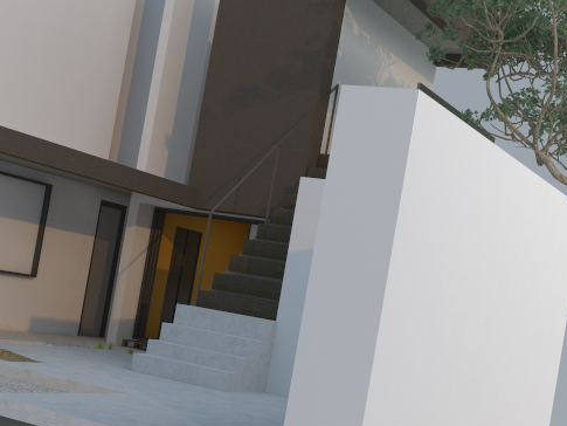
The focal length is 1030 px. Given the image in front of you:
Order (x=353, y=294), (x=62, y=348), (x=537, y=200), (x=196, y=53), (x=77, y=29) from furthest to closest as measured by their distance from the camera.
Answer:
(x=196, y=53) → (x=77, y=29) → (x=62, y=348) → (x=537, y=200) → (x=353, y=294)

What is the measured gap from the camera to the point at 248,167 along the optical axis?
13.6 m

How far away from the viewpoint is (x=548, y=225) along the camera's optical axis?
842cm

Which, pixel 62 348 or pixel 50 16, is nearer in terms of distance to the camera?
pixel 62 348

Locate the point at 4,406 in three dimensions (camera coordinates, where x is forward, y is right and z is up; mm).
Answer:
(6878, -1863, -1292)

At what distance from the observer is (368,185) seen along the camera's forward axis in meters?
5.84

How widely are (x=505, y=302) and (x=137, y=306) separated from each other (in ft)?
26.9

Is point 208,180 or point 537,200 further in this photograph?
point 208,180

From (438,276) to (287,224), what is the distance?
602 cm

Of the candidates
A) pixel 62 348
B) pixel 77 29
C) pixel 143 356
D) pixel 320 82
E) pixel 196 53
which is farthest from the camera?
pixel 196 53

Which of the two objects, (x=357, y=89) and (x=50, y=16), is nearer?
(x=357, y=89)

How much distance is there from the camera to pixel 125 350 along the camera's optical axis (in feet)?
45.3

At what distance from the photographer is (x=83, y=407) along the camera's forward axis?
7.08 metres

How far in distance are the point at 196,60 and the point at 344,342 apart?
1038 cm

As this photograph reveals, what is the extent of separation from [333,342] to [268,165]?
25.5 feet

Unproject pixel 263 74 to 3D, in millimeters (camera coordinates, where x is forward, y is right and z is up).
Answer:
(13676, -255, 1803)

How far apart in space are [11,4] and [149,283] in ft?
14.0

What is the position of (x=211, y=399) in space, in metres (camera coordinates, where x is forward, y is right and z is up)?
(8.94, -0.63, -1.63)

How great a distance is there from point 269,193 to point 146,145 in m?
2.39

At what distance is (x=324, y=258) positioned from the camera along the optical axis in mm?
5904

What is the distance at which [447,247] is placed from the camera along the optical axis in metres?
6.45

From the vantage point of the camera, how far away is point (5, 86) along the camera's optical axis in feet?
44.1

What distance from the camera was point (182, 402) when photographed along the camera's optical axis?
8413mm
